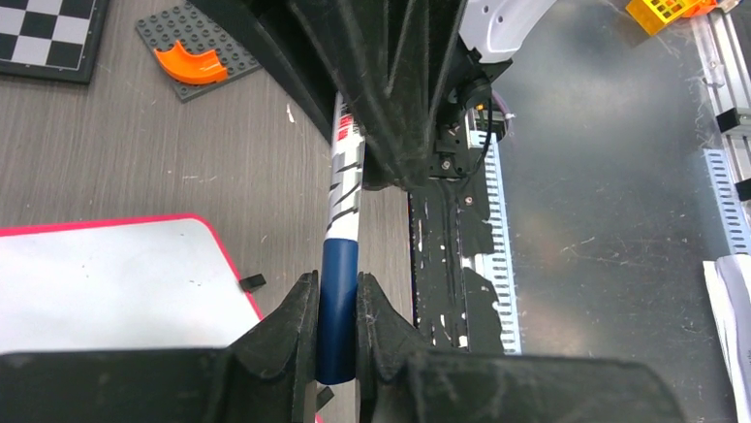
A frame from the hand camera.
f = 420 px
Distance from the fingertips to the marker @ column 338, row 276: 3 cm.
